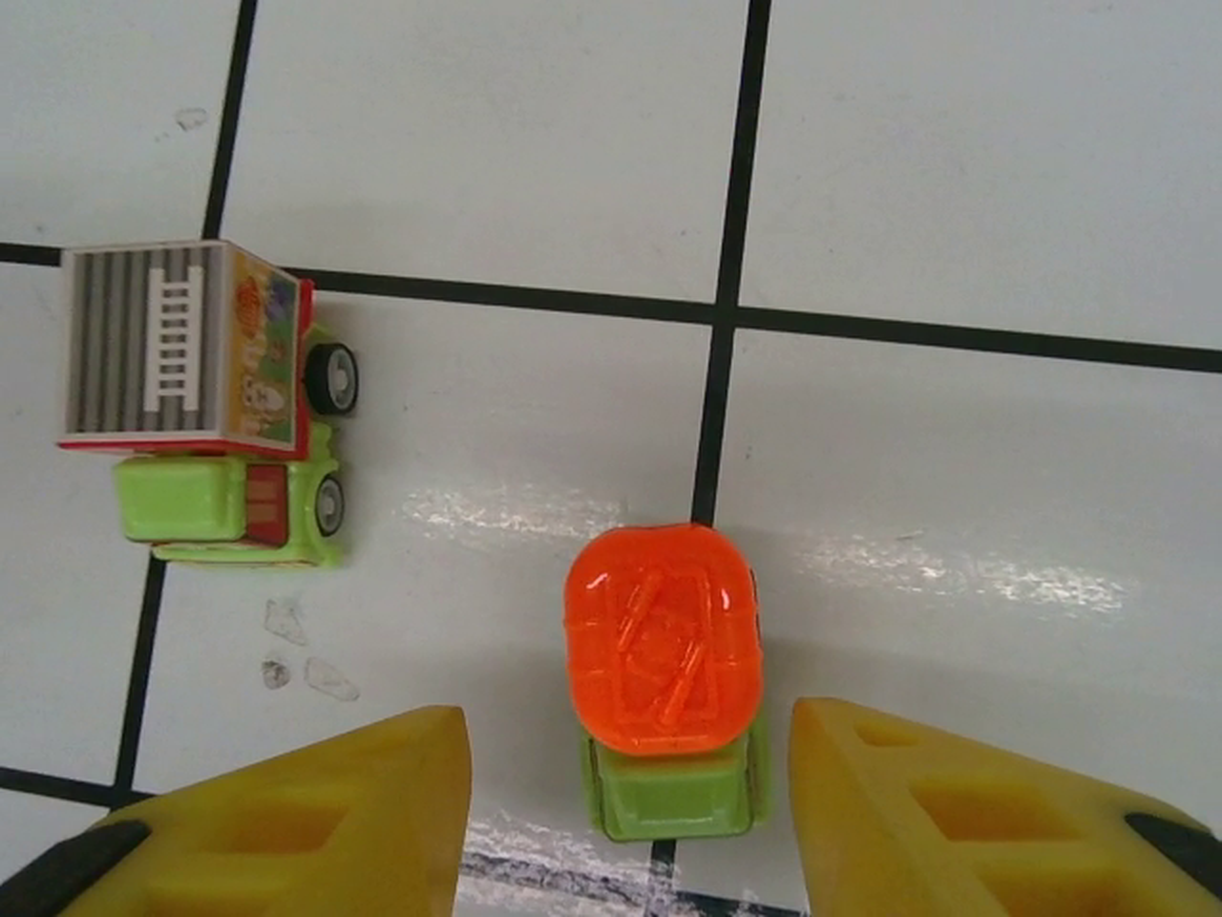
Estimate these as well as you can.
The orange-topped vehicle seen at [659, 600] less wide than 5.1 centimetres? True or false?
true
